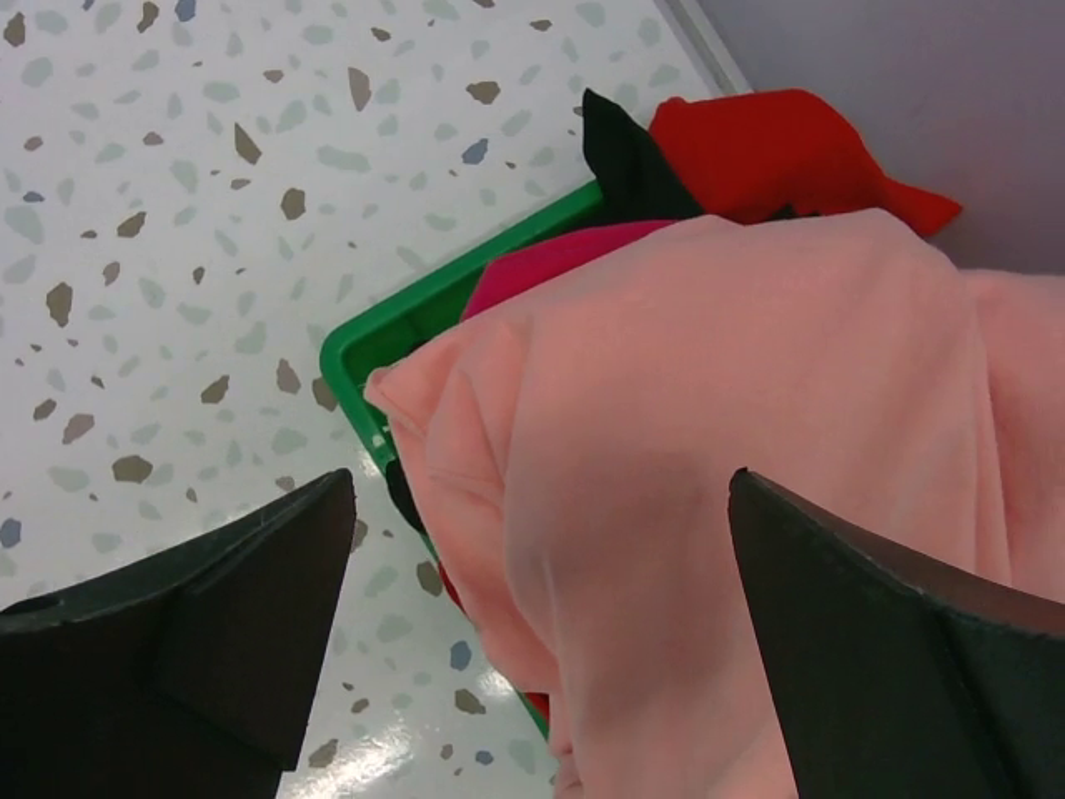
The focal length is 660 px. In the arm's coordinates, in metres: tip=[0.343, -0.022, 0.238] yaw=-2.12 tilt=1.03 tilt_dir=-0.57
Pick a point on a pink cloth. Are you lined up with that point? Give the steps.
Pink cloth: at (574, 428)
Spot straight below the gripper: (536, 491)
Offset right in the image ≈ 0.009 m
Offset up in the image ≈ 0.017 m
Image right, in the arm's axes = (cos(yaw), sin(yaw)) = (cos(-2.12), sin(-2.12)) = (-0.522, -0.853)
Image up, in the arm's axes = (-sin(yaw), cos(yaw)) = (0.853, -0.522)
Move = offset right × image right + offset up × image up = 0.009 × (-0.522, -0.853) + 0.017 × (0.853, -0.522) = (0.010, -0.017) m
New position = tip + move = (0.343, -0.022) + (0.010, -0.017) = (0.353, -0.039) m
Length of the move = √(0.010² + (-0.017)²) = 0.01972 m
Lined up (within 0.02 m)? 0.01972 < 0.02, so yes
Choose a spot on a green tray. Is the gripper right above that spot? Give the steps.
Green tray: at (423, 308)
Spot straight below the gripper: (536, 491)
Offset right in the image ≈ -0.053 m
Offset up in the image ≈ 0.093 m
Image right, in the arm's axes = (cos(yaw), sin(yaw)) = (cos(-2.12), sin(-2.12)) = (-0.522, -0.853)
Image up, in the arm's axes = (-sin(yaw), cos(yaw)) = (0.853, -0.522)
Move = offset right × image right + offset up × image up = -0.053 × (-0.522, -0.853) + 0.093 × (0.853, -0.522) = (0.107, -0.003) m
New position = tip + move = (0.343, -0.022) + (0.107, -0.003) = (0.450, -0.025) m
Length of the move = √(0.107² + (-0.003)²) = 0.107 m
Lined up (within 0.02 m)? 0.107 ≥ 0.02, so no
